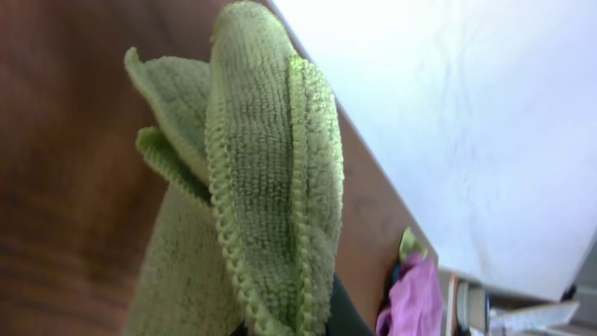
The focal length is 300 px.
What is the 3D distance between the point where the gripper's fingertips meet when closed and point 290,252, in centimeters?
2.0

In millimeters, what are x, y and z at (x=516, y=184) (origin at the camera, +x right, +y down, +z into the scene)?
(414, 31, 578)

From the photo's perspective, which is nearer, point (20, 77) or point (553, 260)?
point (20, 77)

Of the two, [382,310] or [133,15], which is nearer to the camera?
[133,15]

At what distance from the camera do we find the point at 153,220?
21.1 centimetres

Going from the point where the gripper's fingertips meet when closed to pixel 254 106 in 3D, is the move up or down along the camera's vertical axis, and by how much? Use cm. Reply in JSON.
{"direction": "up", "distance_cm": 5.3}

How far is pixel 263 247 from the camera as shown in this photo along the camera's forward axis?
7.7 cm

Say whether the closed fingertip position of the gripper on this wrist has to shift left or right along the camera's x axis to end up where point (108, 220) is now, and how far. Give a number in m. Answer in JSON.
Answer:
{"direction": "left", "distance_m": 0.120}

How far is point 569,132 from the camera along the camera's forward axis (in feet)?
1.42

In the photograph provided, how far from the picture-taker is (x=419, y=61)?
38.2 cm

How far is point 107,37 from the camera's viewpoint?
18.8 centimetres

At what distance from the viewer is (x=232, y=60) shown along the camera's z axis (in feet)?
0.34

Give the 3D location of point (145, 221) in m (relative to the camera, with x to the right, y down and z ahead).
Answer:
(-0.107, 0.037, 0.207)

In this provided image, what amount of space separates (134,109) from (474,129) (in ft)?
1.53

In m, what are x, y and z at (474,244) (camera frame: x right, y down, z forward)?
(0.521, 0.228, 0.906)

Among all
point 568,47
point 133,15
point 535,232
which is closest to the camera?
point 133,15

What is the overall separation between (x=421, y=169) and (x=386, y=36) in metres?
0.31

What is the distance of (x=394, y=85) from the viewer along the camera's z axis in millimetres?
423

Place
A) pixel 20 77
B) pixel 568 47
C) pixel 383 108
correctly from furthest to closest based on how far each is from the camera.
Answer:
pixel 383 108 > pixel 568 47 > pixel 20 77

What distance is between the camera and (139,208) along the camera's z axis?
20.4 centimetres

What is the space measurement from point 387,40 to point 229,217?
0.35m

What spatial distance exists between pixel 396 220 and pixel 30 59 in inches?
24.94

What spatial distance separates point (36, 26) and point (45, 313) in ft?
0.50

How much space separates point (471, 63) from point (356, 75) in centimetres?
14.1

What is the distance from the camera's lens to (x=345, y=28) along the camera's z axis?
1.181 ft

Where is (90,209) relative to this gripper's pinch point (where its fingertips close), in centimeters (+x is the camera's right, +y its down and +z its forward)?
(-12.5, -0.9, 8.4)

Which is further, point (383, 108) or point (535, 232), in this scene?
point (535, 232)
